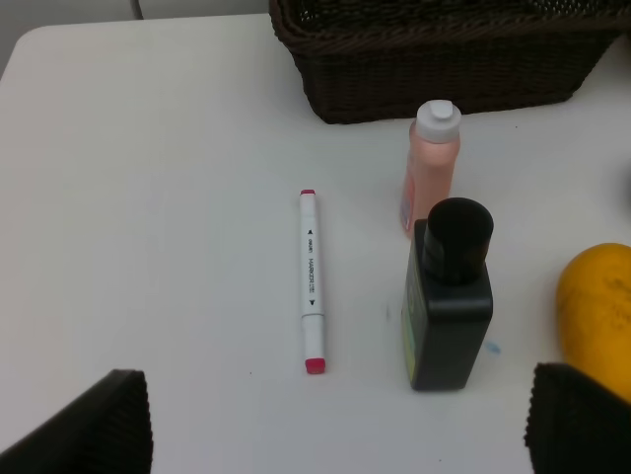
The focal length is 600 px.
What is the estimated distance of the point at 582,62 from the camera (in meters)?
0.495

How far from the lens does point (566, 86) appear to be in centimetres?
51.8

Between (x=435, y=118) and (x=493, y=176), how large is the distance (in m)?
0.146

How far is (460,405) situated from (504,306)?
81mm

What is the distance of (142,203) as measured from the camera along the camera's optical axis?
481 millimetres

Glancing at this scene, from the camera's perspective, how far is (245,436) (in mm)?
366

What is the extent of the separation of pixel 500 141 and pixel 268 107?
0.208 metres

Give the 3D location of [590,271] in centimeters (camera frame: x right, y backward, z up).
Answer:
(16.7, -37.3, -1.8)

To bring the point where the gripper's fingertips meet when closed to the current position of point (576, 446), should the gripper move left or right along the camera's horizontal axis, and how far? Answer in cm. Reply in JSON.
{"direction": "right", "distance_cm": 4.0}

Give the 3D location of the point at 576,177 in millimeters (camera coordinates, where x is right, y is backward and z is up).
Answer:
(208, -490, 52)

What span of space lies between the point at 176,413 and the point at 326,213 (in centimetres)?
18.7

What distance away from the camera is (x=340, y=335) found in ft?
1.335

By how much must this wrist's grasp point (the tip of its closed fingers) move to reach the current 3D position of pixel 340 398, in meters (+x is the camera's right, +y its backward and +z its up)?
(0.009, -0.256, -0.069)

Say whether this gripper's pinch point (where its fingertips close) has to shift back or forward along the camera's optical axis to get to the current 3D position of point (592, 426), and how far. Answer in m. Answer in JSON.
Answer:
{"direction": "back", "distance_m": 0.027}

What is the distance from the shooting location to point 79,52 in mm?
601

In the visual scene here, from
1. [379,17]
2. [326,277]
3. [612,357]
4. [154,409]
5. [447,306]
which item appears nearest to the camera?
[447,306]

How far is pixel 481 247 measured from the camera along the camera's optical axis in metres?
0.281

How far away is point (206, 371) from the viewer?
39.3cm

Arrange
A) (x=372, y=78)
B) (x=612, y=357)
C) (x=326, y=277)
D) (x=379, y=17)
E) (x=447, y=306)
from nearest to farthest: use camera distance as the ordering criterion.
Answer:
(x=447, y=306)
(x=612, y=357)
(x=326, y=277)
(x=372, y=78)
(x=379, y=17)

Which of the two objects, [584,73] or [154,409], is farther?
[584,73]

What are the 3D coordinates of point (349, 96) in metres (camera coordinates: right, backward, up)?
(0.024, -0.498, 0.120)

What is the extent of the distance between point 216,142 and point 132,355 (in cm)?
20.5

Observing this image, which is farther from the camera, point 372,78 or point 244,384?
point 372,78

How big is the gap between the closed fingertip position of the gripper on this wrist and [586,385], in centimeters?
4.7

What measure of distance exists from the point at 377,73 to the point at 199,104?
17.4 centimetres

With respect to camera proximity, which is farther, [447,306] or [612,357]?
[612,357]

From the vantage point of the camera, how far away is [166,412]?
14.84 inches
